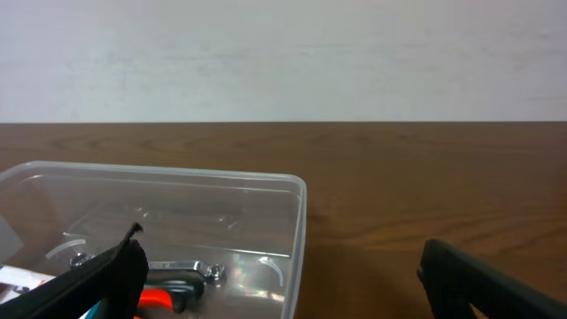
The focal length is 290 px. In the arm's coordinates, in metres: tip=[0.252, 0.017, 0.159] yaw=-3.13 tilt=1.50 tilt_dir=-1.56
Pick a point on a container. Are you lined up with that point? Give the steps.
Container: at (219, 217)
Going straight down, the gripper lands: below the picture
Offset right in the picture ≈ -0.074 m
Offset up in the picture ≈ 0.170 m
Picture right, in the arm's axes = (cos(yaw), sin(yaw)) = (cos(-3.13), sin(-3.13)) = (-1.000, -0.012)
Picture up, in the arm's axes = (-sin(yaw), cos(yaw)) = (0.012, -1.000)
Move = offset right × picture right + offset up × picture up = -0.074 × (-1.000, -0.012) + 0.170 × (0.012, -1.000) = (0.076, -0.169) m
Goal = tip + move = (0.252, 0.017) + (0.076, -0.169) = (0.328, -0.152) m
Length of the move = √(0.076² + (-0.169)²) = 0.185 m
Lined up (within 0.02 m)? 0.185 ≥ 0.02, so no
